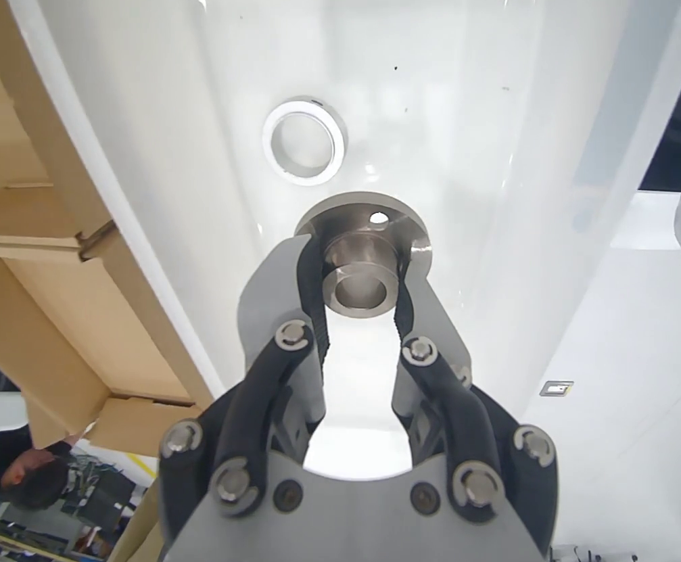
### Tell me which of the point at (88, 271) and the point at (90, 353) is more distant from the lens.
The point at (90, 353).

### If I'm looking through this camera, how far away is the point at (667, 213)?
20.2 inches.

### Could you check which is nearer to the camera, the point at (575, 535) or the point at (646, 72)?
The point at (646, 72).

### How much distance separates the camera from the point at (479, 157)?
7.3 inches.

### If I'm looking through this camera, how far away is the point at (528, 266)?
9.1 inches.

